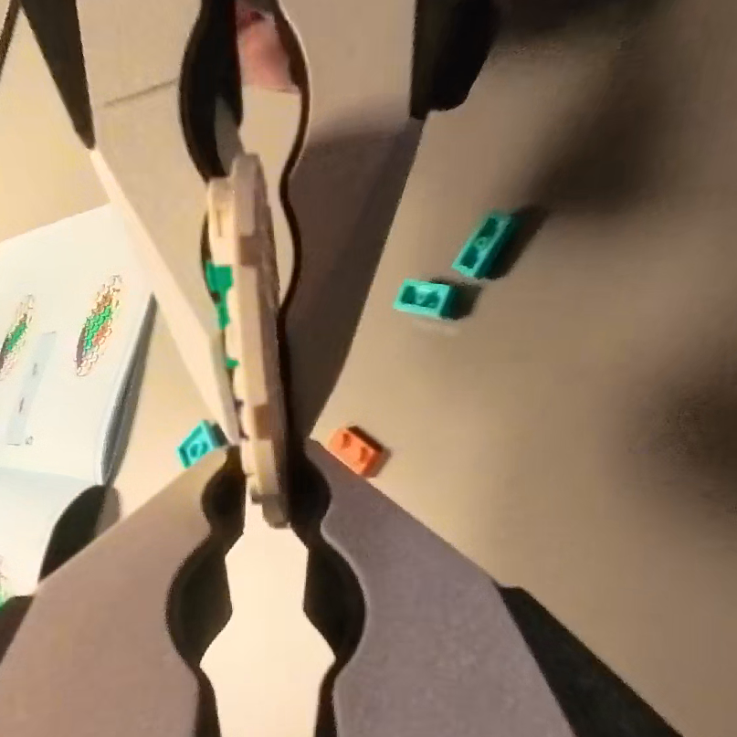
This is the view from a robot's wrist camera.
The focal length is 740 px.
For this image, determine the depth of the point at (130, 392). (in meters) 0.286 meters
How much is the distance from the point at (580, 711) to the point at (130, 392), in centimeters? 24.2 centimeters
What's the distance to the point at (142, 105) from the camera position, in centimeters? 14.6 centimeters
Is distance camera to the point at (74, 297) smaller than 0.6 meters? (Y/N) Y
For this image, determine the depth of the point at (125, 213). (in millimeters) 149 millimeters
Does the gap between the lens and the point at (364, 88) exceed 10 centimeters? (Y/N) Y
